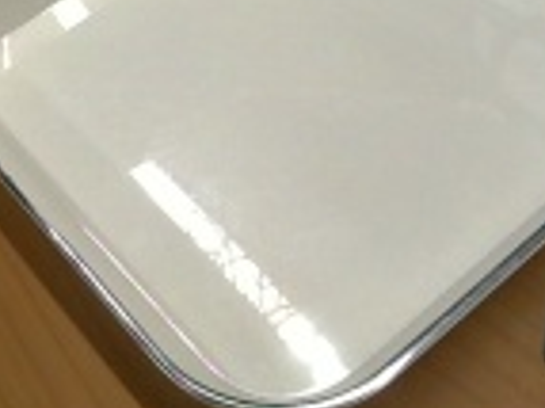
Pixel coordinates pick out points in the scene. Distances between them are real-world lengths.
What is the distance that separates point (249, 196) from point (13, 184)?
0.054 meters

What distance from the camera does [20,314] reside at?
18.3 centimetres

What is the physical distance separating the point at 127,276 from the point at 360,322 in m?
0.052

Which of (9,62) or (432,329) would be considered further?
(9,62)

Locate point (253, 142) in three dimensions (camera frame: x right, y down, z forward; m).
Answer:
(-0.005, -0.015, 0.204)

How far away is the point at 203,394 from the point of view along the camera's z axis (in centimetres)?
15.2

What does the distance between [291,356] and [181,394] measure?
0.024 meters

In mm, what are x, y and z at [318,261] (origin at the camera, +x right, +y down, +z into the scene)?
(10, 13, 185)

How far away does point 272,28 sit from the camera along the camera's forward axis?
8.79 inches

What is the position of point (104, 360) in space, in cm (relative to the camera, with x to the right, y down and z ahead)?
(-3.6, 3.4, 17.7)

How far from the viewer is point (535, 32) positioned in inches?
8.47

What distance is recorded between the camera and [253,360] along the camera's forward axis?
0.569ft

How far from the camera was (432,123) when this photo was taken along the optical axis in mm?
203

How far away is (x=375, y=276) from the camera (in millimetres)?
182

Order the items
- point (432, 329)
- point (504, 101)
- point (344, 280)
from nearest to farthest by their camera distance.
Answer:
point (432, 329) → point (344, 280) → point (504, 101)

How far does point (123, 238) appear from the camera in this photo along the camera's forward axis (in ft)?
0.628

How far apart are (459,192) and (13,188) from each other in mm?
100

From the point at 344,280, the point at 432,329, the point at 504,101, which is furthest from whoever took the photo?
the point at 504,101

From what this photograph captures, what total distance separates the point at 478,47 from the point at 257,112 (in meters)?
0.058

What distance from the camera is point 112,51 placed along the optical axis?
0.223m

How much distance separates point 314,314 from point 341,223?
0.023m

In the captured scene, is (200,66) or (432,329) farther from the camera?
(200,66)

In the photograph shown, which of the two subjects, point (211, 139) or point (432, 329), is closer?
point (432, 329)
